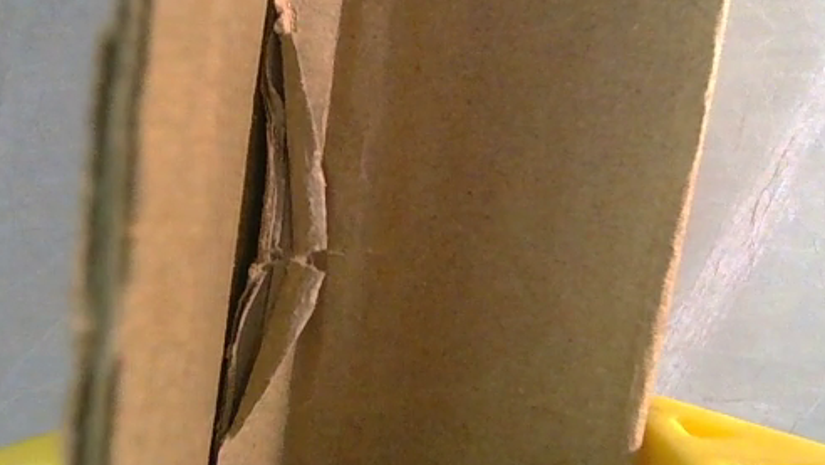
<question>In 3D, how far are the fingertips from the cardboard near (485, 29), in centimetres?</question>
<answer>5.7</answer>
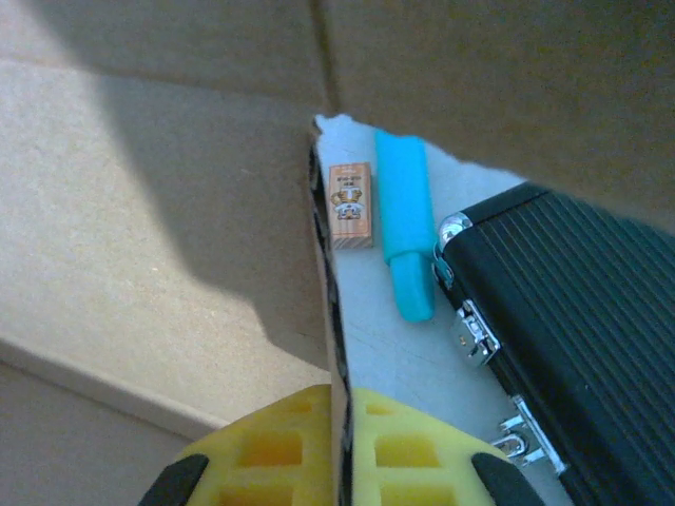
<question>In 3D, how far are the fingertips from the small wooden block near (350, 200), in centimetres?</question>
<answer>19.5</answer>
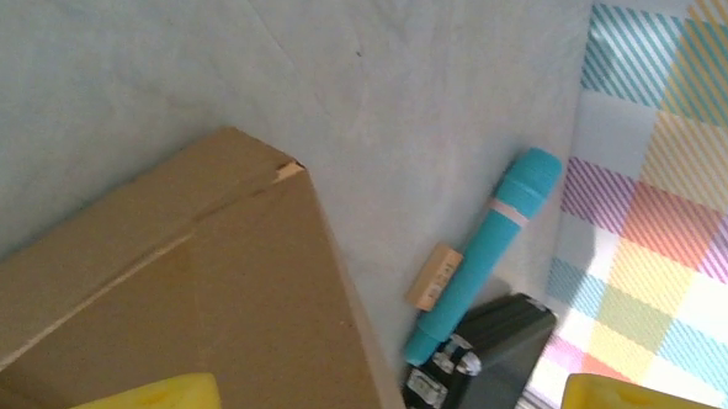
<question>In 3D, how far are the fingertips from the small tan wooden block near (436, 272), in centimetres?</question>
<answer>34.0</answer>
